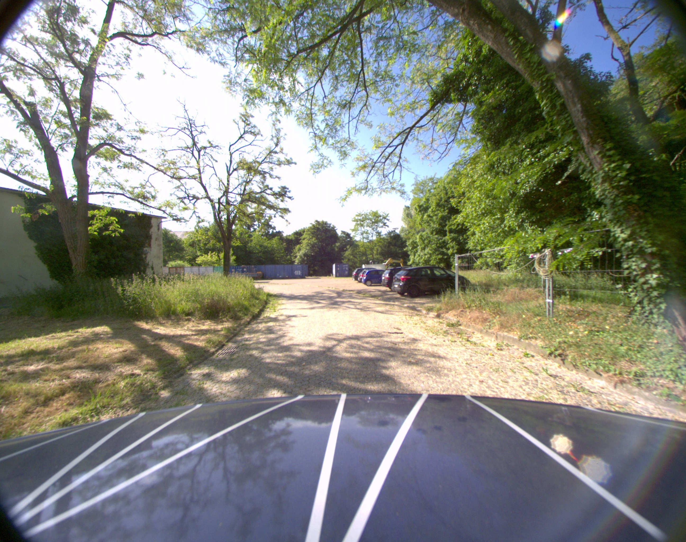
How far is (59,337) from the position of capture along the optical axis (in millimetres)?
5949

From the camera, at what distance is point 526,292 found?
8867 mm

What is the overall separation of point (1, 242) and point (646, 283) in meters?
17.6

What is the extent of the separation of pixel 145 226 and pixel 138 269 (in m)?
2.95

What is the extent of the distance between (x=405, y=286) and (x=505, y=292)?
14.5 feet

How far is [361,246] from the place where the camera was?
5795 centimetres

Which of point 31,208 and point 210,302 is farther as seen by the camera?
point 31,208

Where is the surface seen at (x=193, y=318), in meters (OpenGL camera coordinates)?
(-4.97, -1.48, -7.94)

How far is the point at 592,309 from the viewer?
7.27 meters

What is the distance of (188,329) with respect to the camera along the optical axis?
7.19 m

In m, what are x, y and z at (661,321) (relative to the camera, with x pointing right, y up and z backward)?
(3.43, -0.52, -2.61)

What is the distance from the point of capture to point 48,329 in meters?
7.13

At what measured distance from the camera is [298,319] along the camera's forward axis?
8.44m

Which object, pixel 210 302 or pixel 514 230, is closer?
pixel 514 230

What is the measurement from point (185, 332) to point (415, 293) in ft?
33.5

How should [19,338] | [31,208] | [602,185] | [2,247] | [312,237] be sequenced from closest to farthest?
1. [602,185]
2. [19,338]
3. [2,247]
4. [31,208]
5. [312,237]

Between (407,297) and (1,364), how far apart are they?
43.3 feet

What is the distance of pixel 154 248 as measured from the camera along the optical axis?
17298 millimetres

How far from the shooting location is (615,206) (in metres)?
2.69

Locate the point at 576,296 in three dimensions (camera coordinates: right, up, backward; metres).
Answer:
(8.51, -0.83, -8.83)

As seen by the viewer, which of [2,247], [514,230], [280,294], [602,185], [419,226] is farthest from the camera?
[419,226]

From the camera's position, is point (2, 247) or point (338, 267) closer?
point (2, 247)

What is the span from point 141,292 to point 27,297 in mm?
3449
